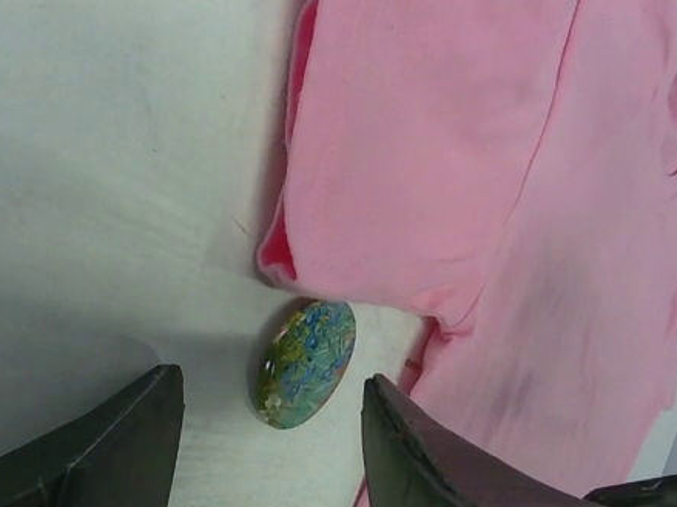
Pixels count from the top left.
To grasp the pink fabric at x=500, y=176, the jaws have to slide right.
To be level with the pink fabric at x=500, y=176, the gripper must still advance 111 mm.
